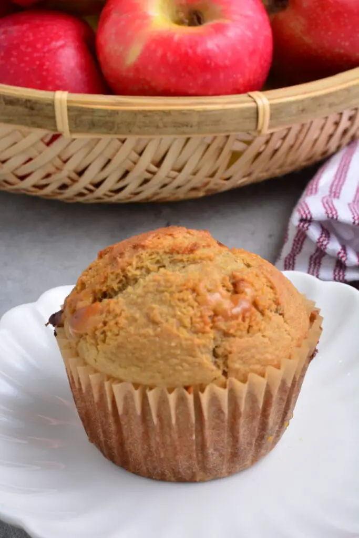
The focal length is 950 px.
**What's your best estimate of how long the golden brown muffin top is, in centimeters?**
7.2 cm

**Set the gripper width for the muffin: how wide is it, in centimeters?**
7.3 cm

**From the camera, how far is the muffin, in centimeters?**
26.8 cm

